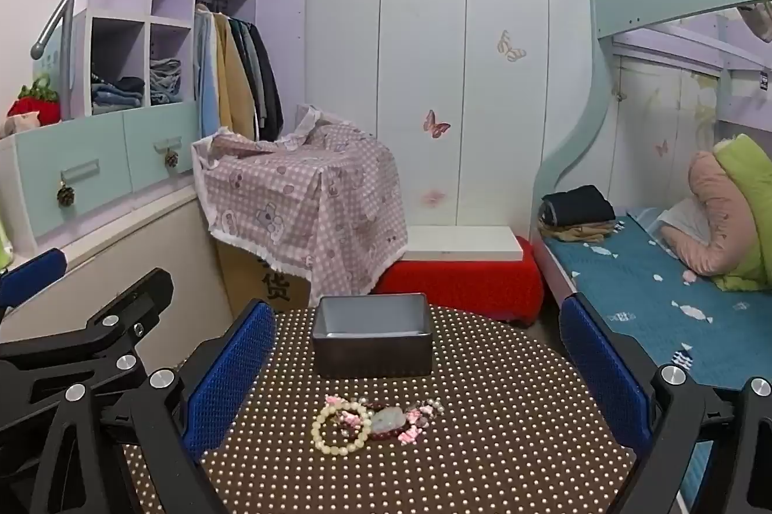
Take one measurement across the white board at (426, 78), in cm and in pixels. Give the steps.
Real size ~ 39.7 cm
Opposite edges: (378, 77), (463, 80)
Apparent size = sqrt((463 - 378)**2 + (80 - 77)**2) = 85 px
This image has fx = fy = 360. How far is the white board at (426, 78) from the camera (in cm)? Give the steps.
Distance = focal length * real size / apparent size = 360 * 39.7 / 85 = 168.1 cm
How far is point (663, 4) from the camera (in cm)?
84.8
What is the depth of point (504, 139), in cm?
167.1
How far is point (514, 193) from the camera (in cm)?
174.7
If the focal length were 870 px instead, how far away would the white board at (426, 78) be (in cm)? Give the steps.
Distance = focal length * real size / apparent size = 870 * 39.7 / 85 = 406.3 cm
